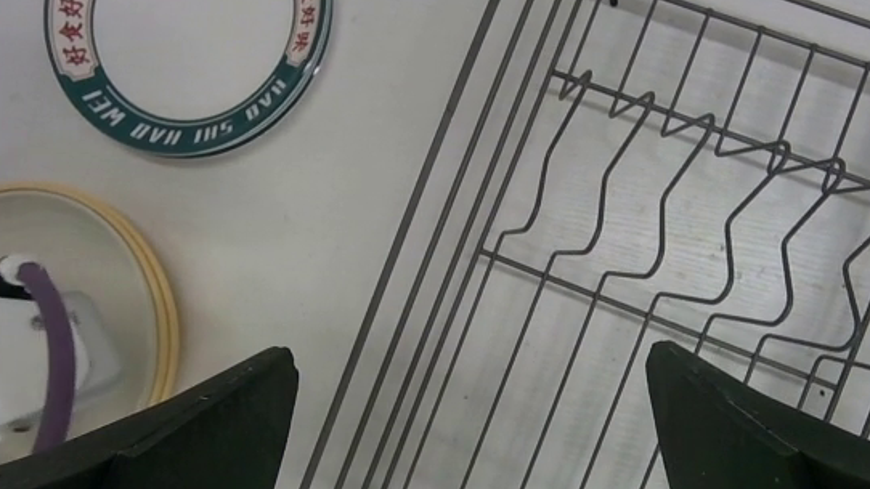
The left/right gap between the gripper fingers and the rack at pixel column 748, row 189 measures 15.2 centimeters to the right.
In the pointing direction, the distance still to close between the jaws and the rack at pixel column 748, row 189 is 18.8 centimeters.
